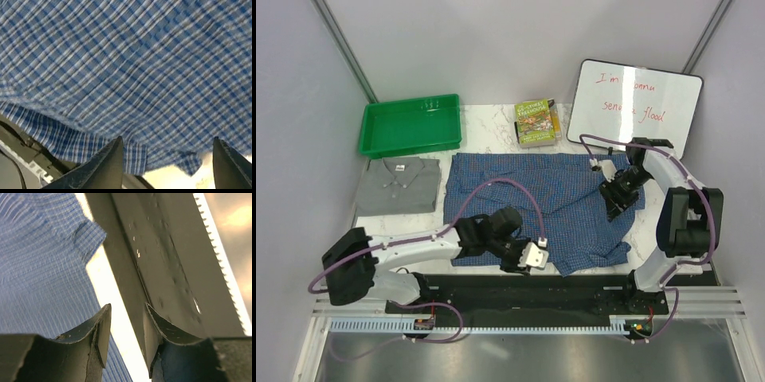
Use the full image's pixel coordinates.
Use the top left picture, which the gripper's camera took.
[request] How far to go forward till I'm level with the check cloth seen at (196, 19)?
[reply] Roughly 6.1cm
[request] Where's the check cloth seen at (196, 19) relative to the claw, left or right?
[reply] Right
